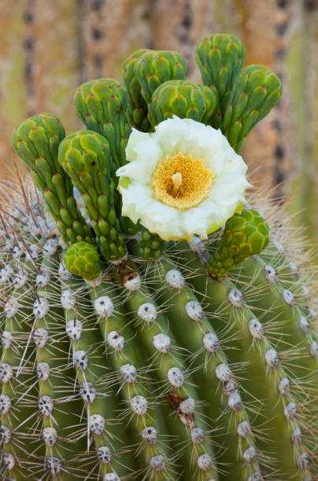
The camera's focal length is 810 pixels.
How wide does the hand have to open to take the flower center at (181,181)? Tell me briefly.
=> The flower center at (181,181) has a width of 3.8 cm.
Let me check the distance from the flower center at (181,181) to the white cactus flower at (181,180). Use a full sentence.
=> In the real scene, the flower center at (181,181) and the white cactus flower at (181,180) are separated by 0.1 cm, point to point.
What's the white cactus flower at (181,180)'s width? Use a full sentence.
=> From the image, the width of the white cactus flower at (181,180) is estimated at 8.2 cm.
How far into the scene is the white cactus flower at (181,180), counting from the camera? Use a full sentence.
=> The white cactus flower at (181,180) appears at a camera distance of 49.4 cm.
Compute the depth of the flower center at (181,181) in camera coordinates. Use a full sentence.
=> Judging by eye, the flower center at (181,181) is 49.4 cm from the camera.
